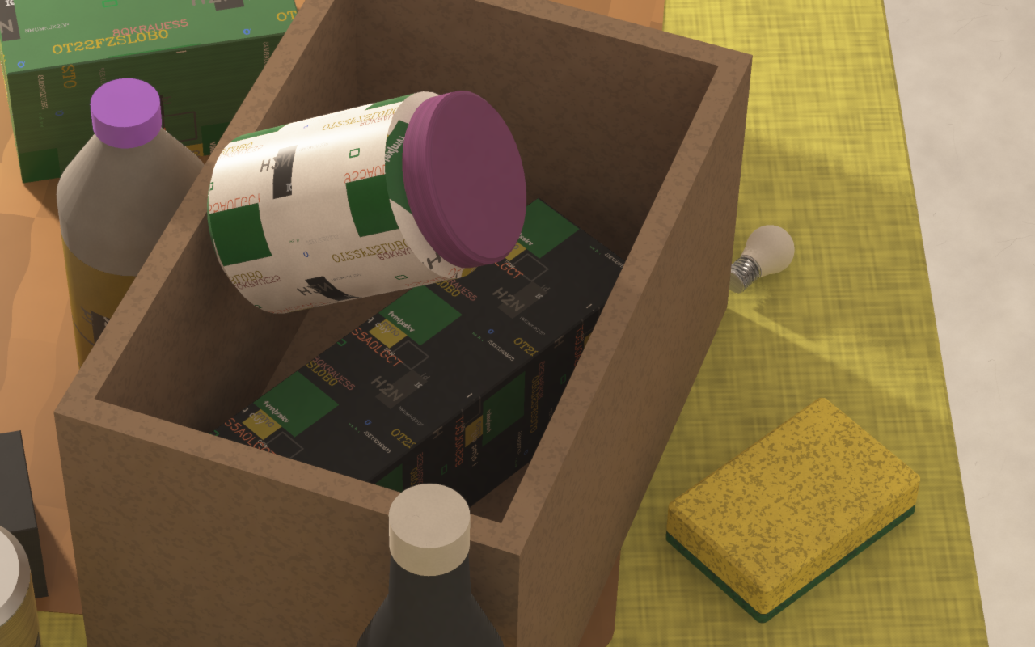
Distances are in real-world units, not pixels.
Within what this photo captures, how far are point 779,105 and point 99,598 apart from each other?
478 mm

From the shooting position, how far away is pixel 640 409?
4.597ft

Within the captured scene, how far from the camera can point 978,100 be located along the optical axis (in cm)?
262.8

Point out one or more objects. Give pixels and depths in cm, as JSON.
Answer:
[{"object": "sponge", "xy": [792, 509], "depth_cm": 143.6}]

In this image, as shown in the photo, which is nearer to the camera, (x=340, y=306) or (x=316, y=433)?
(x=316, y=433)

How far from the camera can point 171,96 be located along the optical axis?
61.99 inches

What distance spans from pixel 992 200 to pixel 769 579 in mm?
1195

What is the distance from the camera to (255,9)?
5.155 ft

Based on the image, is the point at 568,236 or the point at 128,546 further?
the point at 568,236

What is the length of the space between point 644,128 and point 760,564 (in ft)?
0.686

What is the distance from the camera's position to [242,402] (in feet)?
4.852

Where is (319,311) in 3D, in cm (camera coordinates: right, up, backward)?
(-9.6, 0.6, -154.0)

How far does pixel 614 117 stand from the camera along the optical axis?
146.5cm

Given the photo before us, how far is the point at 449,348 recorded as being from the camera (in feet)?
4.680

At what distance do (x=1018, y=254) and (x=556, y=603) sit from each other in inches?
49.15

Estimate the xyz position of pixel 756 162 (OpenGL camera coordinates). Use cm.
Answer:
(12.1, 8.2, -161.6)

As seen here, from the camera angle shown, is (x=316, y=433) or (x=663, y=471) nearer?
(x=316, y=433)

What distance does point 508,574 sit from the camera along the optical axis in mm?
1248
